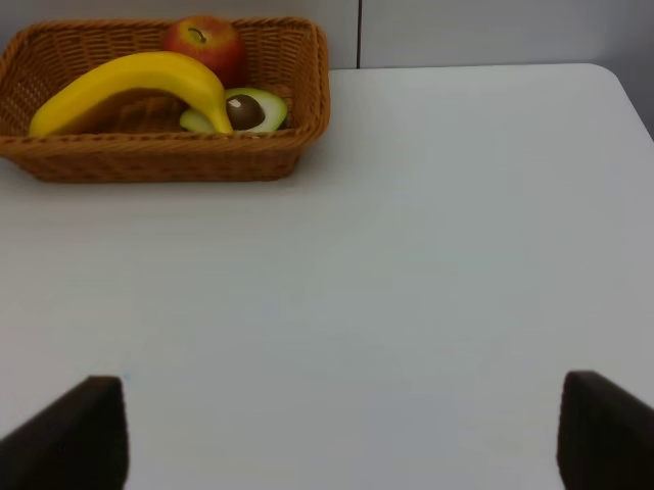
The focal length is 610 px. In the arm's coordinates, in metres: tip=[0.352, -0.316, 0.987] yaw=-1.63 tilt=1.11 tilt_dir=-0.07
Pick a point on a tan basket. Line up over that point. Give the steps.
Tan basket: at (164, 158)
Going straight down, the gripper lands: below the picture
Offset right in the picture ≈ -0.125 m
Offset up in the picture ≈ 0.309 m
Picture right, in the arm's axes = (cos(yaw), sin(yaw)) = (cos(-1.63), sin(-1.63)) = (-0.059, -0.998)
Picture up, in the arm's axes = (-sin(yaw), cos(yaw)) = (0.998, -0.059)
Move = offset right × picture right + offset up × picture up = -0.125 × (-0.059, -0.998) + 0.309 × (0.998, -0.059) = (0.316, 0.107) m
Goal = tip + move = (0.352, -0.316) + (0.316, 0.107) = (0.668, -0.209) m
Distance to move = √(0.316² + 0.107²) = 0.334 m
Lined up to begin with (within 0.02 m)? 0.334 ≥ 0.02, so no
